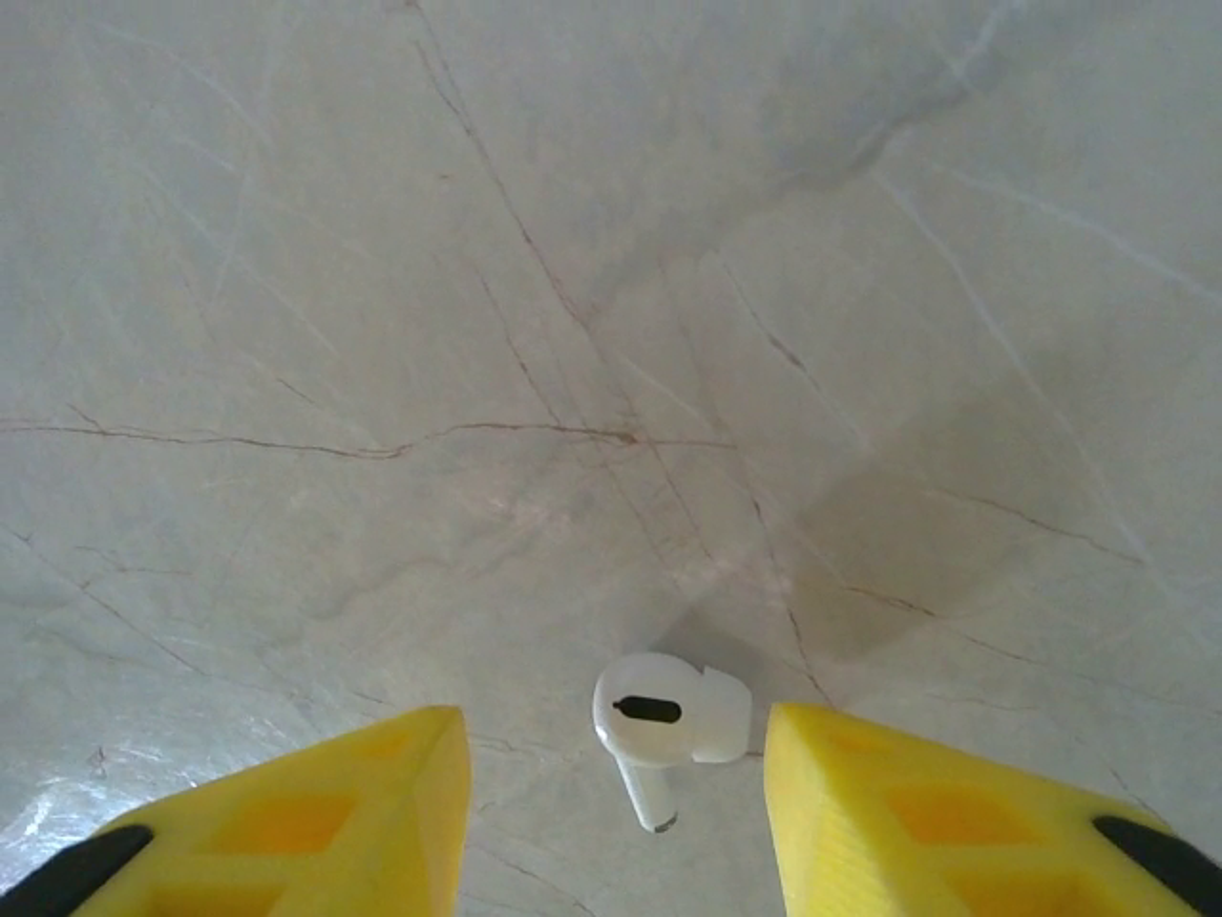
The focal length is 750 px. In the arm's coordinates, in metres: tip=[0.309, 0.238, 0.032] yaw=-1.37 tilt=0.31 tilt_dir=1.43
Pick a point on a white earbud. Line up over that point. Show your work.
White earbud: at (663, 715)
Where the gripper would land: (635, 693)
Offset right in the image ≈ 0.005 m
Offset up in the image ≈ -0.003 m
Image right, in the arm's axes = (cos(yaw), sin(yaw)) = (cos(-1.37), sin(-1.37)) = (0.199, -0.980)
Image up, in the arm's axes = (-sin(yaw), cos(yaw)) = (0.980, 0.199)
Move = offset right × image right + offset up × image up = 0.005 × (0.199, -0.980) + (-0.003) × (0.980, 0.199) = (-0.002, -0.005) m
Goal = tip + move = (0.309, 0.238) + (-0.002, -0.005) = (0.307, 0.233) m
Length of the move = √((-0.002)² + (-0.005)²) = 0.005 m
Lined up to begin with (within 0.02 m)? 0.005 < 0.02, so yes
